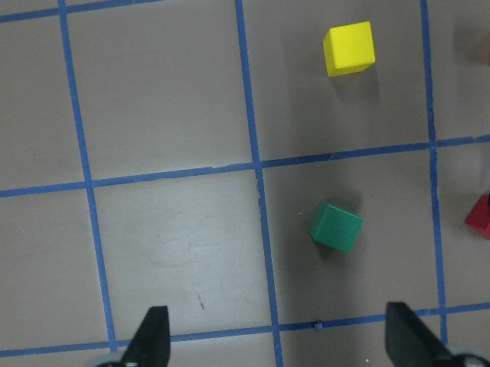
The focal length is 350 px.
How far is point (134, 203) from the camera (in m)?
0.510
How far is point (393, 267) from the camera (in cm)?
51.0
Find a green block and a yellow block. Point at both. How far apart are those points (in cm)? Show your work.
Green block: at (335, 227), depth ≈ 45.5 cm
Yellow block: at (347, 43), depth ≈ 43.4 cm
Offset in the image plane ≈ 22.8 cm
Depth offset = 45.5 − 43.4 = 2.1 cm
Distance = √(offset in the image plane² + depth offset²) = √(22.8² + 2.1²) = 22.9 cm
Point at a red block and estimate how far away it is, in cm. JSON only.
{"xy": [475, 223], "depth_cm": 47.9}
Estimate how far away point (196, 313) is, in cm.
52.4
